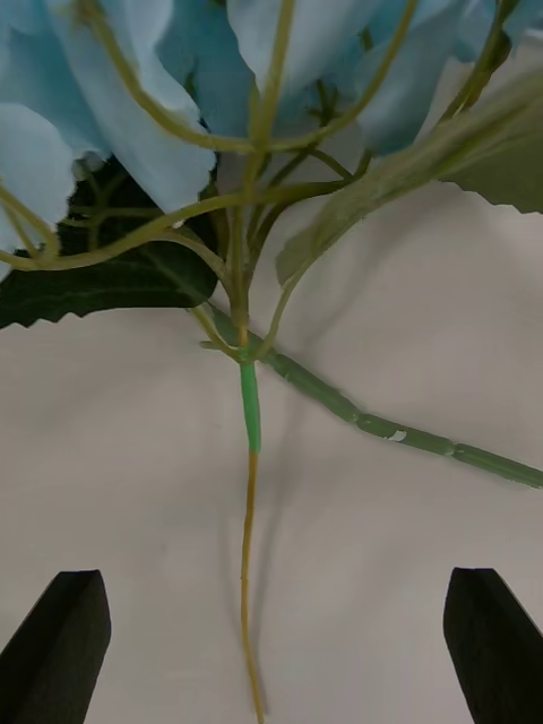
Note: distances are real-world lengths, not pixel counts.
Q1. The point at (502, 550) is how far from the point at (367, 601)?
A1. Approximately 2 inches.

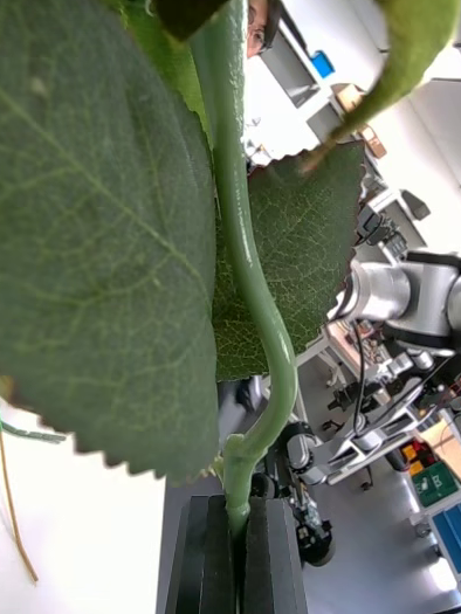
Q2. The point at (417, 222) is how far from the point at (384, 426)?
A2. Approximately 162 inches.

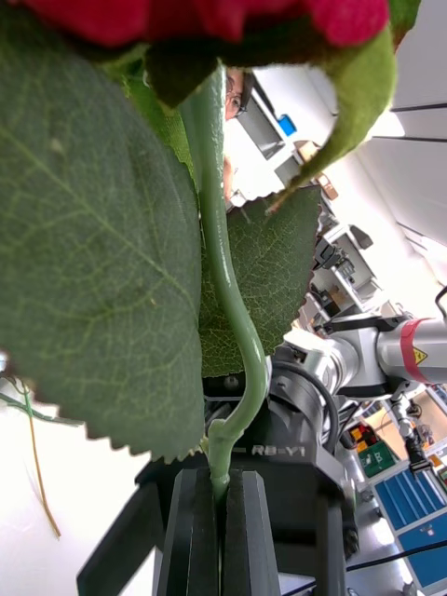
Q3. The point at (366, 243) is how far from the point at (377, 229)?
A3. Approximately 17 inches.

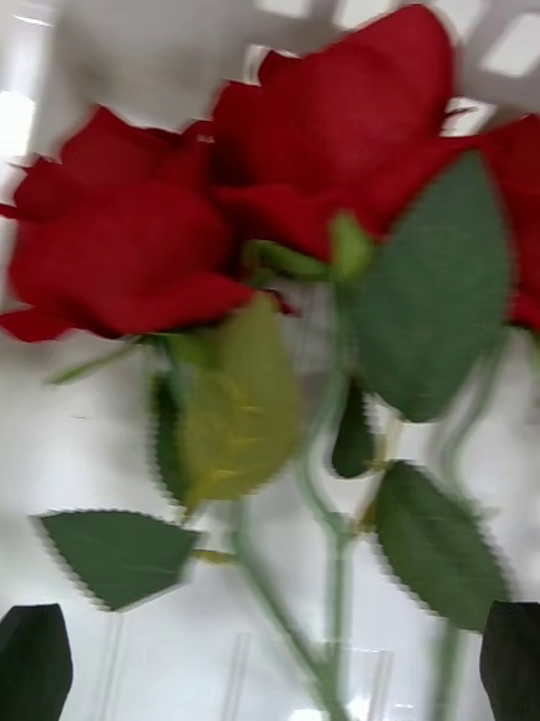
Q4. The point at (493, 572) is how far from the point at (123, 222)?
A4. Approximately 6 inches.

